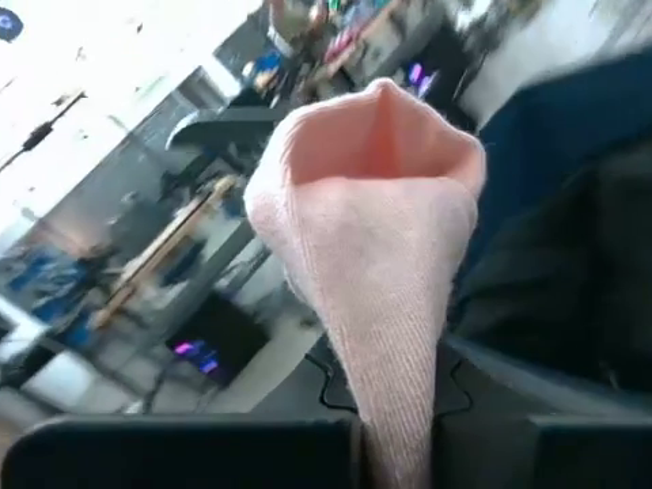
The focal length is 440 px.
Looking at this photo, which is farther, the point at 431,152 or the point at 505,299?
the point at 505,299

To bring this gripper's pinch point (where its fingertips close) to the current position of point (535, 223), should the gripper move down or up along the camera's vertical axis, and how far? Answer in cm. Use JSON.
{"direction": "up", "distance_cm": 3.6}

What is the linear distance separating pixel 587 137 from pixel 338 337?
45.7 cm

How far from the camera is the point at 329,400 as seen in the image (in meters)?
0.060

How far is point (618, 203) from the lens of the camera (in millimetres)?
290

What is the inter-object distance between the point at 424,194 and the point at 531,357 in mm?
230

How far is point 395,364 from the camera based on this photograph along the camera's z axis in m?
0.067

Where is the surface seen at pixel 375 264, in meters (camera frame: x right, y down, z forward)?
(0.009, 0.003, 0.077)

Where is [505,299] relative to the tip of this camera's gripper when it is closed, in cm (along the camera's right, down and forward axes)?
(10.3, 1.6, 17.3)

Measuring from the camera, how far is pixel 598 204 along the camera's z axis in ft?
1.001

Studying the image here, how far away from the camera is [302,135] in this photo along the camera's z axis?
0.089 m

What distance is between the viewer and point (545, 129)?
1.428ft

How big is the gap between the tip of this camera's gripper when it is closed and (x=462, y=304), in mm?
218

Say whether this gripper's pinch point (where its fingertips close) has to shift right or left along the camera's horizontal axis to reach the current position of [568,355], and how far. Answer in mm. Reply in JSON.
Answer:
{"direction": "right", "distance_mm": 147}

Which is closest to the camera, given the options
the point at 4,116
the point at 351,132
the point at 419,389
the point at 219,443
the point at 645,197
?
the point at 219,443

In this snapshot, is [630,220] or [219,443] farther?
[630,220]

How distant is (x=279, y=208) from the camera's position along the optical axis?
3.26 inches

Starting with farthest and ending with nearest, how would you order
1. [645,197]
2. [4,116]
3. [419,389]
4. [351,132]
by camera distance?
[4,116] → [645,197] → [351,132] → [419,389]

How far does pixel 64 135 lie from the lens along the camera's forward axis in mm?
2741

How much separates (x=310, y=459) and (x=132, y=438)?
0.014 metres

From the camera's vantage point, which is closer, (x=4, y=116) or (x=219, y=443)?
(x=219, y=443)

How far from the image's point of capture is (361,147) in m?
0.095

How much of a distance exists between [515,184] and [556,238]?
12.1 cm

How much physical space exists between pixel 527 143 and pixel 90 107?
2969 millimetres

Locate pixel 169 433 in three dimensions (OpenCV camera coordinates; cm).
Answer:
(-1.2, 1.5, 3.5)

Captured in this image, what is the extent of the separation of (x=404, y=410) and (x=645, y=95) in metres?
0.428

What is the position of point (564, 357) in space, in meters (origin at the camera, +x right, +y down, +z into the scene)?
(0.157, 0.075, 0.282)
